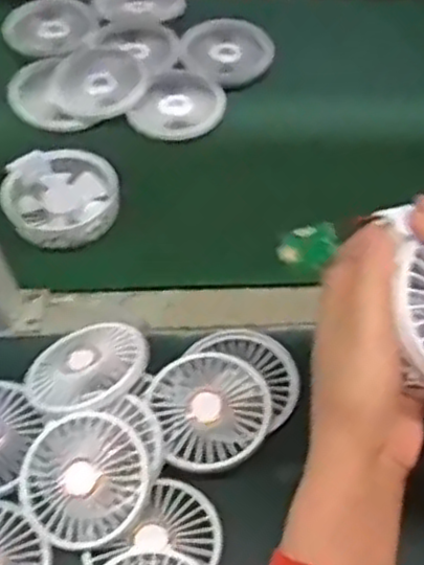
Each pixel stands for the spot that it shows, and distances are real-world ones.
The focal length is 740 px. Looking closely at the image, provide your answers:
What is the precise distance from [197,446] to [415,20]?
0.583 m

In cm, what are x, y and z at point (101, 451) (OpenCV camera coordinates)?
(-7.2, 11.0, 48.4)

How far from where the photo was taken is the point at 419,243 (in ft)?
1.215

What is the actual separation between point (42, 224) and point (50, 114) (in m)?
0.138

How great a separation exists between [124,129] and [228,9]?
0.675ft

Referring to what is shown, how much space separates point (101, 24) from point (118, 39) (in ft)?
0.078

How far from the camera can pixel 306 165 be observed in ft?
2.269

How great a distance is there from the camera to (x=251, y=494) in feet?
1.629

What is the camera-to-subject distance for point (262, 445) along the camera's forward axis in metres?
0.515

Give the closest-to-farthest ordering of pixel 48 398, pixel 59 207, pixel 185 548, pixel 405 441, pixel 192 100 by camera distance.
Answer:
pixel 405 441
pixel 185 548
pixel 48 398
pixel 59 207
pixel 192 100

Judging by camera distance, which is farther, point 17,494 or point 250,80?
point 250,80

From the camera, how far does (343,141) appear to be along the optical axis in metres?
0.700

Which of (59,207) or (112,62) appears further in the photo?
(112,62)

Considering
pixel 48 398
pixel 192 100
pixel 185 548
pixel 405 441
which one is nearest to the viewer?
pixel 405 441

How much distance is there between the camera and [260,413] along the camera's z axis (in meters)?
0.511

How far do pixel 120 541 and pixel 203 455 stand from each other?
78 mm

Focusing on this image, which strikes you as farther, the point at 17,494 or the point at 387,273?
the point at 17,494

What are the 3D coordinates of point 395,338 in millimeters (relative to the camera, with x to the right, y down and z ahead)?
(89, 27, 357)

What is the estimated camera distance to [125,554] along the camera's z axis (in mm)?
463

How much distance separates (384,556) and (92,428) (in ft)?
0.745

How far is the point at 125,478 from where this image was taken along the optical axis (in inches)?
18.69

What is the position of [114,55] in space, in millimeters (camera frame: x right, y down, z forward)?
(-87, -206, 742)

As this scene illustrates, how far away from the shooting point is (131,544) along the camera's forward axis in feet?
1.549
